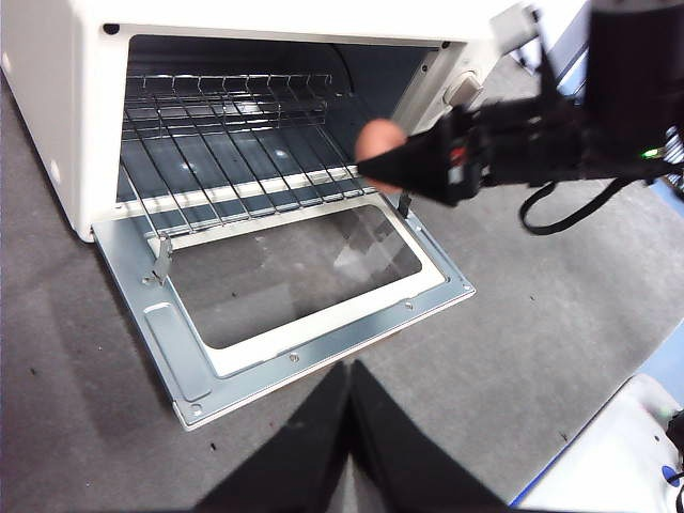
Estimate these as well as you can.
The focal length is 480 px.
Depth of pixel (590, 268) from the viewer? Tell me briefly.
66.0 cm.
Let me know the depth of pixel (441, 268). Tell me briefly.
Around 46.9 cm.
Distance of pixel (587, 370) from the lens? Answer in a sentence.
Pixel (587, 370) sits about 53.0 cm away.
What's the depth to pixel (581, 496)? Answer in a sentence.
That's 42.0 cm.
